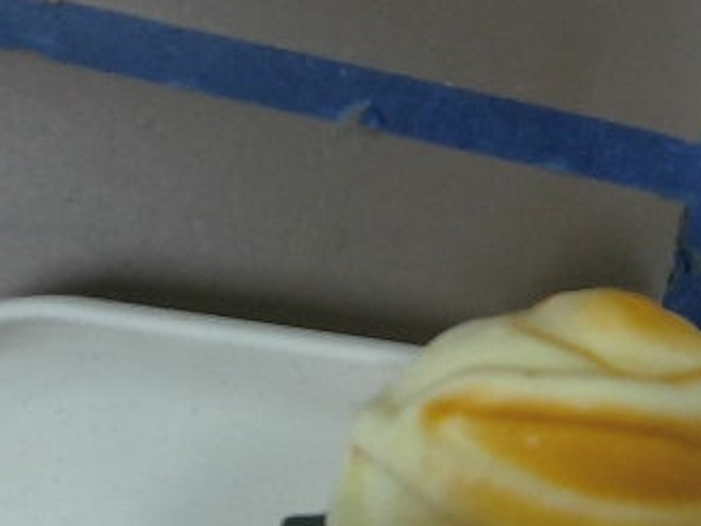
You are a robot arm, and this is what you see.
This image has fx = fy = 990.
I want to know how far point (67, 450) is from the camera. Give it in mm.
176 millimeters
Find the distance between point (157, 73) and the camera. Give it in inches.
6.5 inches
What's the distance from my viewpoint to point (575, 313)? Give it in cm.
14.0 centimeters
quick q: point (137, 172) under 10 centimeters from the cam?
nope
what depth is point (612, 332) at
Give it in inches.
5.3 inches
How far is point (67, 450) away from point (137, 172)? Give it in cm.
4.9 centimeters
